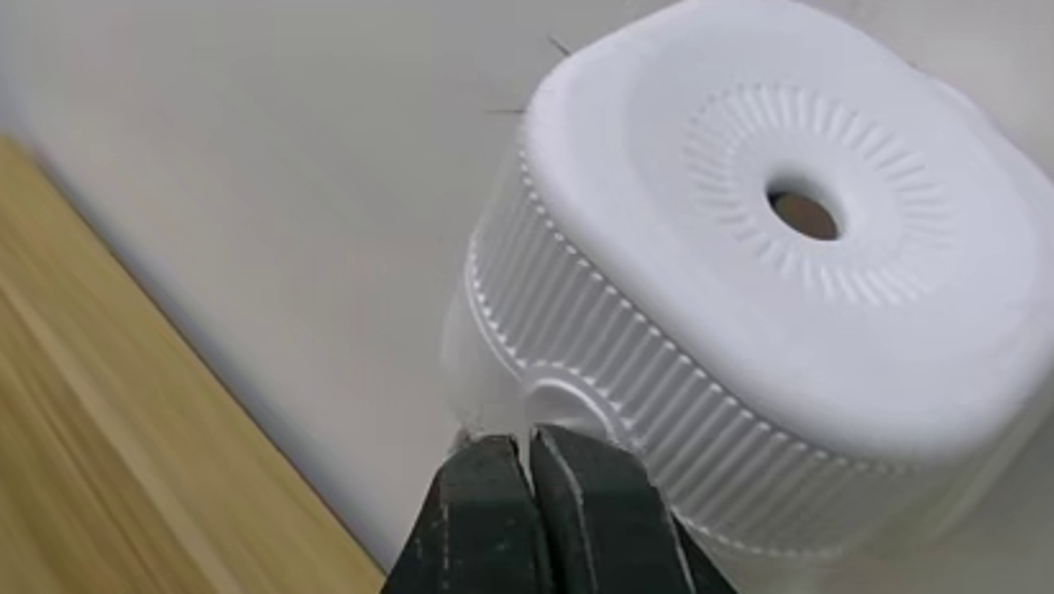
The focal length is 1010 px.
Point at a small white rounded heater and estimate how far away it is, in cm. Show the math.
Location: (768, 262)
Edges: (514, 156), (1021, 407)
Size in pixels = √((1021 − 514)² + (407 − 156)²) = 566 px
Real size ≈ 5.4 cm
Distance = focal length × real size ÷ size in pixels = 1010 × 5.4 ÷ 566 = 9.6 cm
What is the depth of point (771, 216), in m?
0.102
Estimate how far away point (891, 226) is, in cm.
10.4
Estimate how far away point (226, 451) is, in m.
0.418
